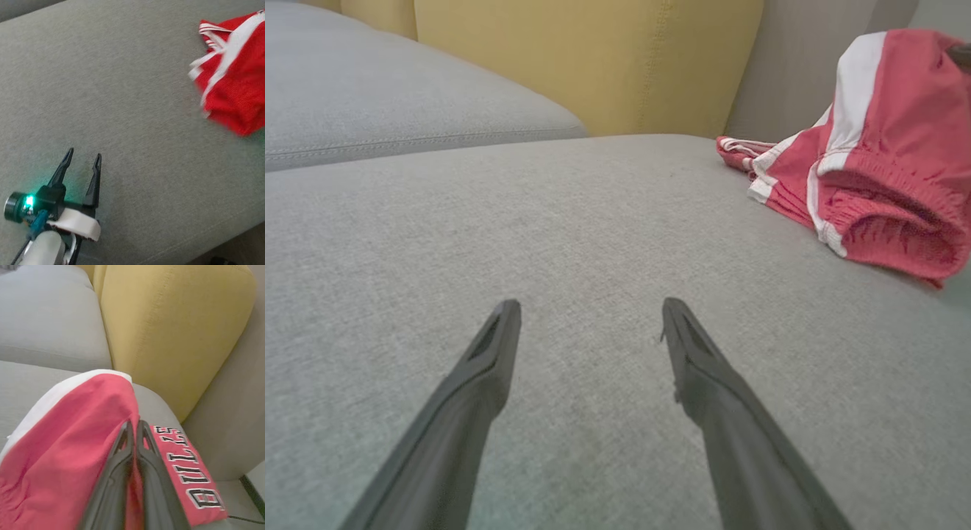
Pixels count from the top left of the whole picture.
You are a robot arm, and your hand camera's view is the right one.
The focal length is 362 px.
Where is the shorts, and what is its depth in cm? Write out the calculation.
Pixel: (890, 168)
Edge pixels: (822, 242), (956, 39)
Apparent size = √((956 - 822)² + (242 - 39)²) = 243 px
True size ≈ 16.3 cm
Distance = focal length × true size / apparent size = 362 × 16.3 / 243 = 24.3 cm
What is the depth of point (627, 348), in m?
0.15
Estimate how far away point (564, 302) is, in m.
0.16
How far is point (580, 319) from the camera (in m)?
0.16
